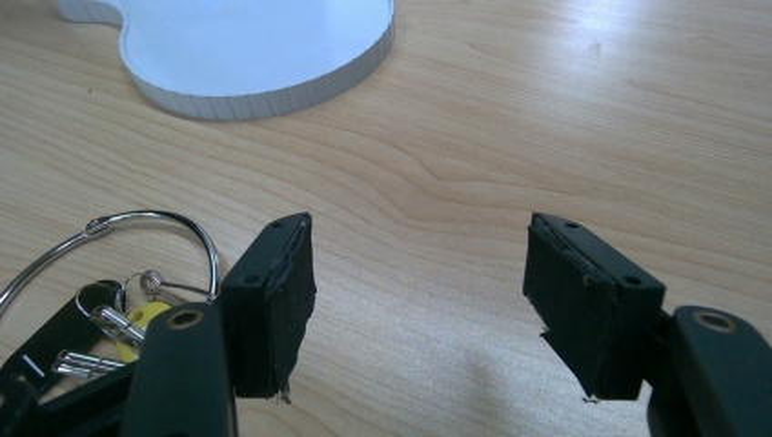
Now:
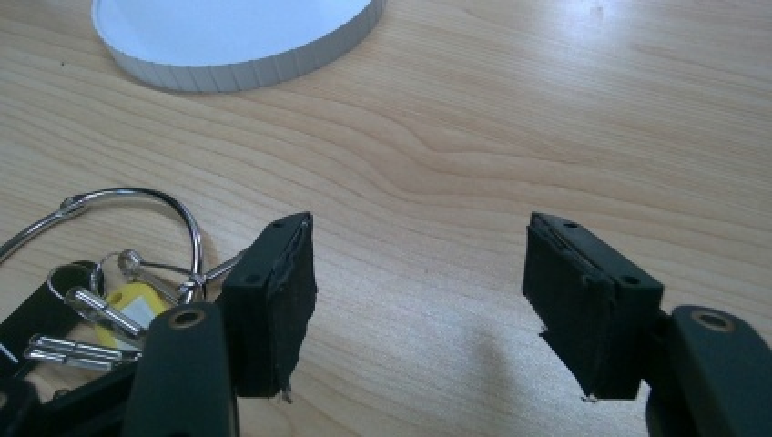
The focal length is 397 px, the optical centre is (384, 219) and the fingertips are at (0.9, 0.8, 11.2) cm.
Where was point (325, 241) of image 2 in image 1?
[334, 265]
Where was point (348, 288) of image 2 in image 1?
[357, 310]
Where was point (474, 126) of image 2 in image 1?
[478, 157]
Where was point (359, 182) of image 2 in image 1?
[368, 209]
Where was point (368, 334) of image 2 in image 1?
[375, 355]
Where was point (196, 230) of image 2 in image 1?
[213, 252]
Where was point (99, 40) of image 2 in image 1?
[125, 70]
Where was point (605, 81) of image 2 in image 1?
[602, 114]
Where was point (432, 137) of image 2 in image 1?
[437, 166]
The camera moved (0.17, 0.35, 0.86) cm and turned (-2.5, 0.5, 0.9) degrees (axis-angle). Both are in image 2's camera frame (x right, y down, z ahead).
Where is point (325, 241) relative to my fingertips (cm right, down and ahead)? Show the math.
In image 1: (334, 265)
Lens distortion: small
Corrected for the turn = (334, 265) rotated by (2.5, -0.5, -0.9) degrees = (331, 248)
Shift in y = 248 - 241 = 7 px, too small to triangulate
Estimated depth: about 14.9 cm
Right of the camera = (x - centre x) * depth / focal length = (325 - 384) * 14.9 / 397 = -2.2 cm
Down from the camera = (y - centre y) * depth / focal length = (241 - 219) * 14.9 / 397 = 0.8 cm
From the fingertips = (right, down, depth) - fingertips = (-2.2, 0.8, 14.9) - (0.9, 0.8, 11.2) = (-3.1, 0.0, 3.7) cm
Is that point where the fingertips would close? no
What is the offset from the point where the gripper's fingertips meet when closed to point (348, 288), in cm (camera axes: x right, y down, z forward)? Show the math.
In image 1: (357, 310)
Lens distortion: small
Corrected for the turn = (357, 310) rotated by (2.5, -0.5, -0.9) degrees = (355, 292)
Shift in x = 355 - 348 = 7 px, too small to triangulate
Estimated depth: about 13.8 cm
Right of the camera = (x - centre x) * depth / focal length = (348 - 384) * 13.8 / 397 = -1.3 cm
Down from the camera = (y - centre y) * depth / focal length = (288 - 219) * 13.8 / 397 = 2.4 cm
From the fingertips = (right, down, depth) - fingertips = (-1.3, 2.4, 13.8) - (0.9, 0.8, 11.2) = (-2.2, 1.6, 2.6) cm
Is that point where the fingertips would close? no
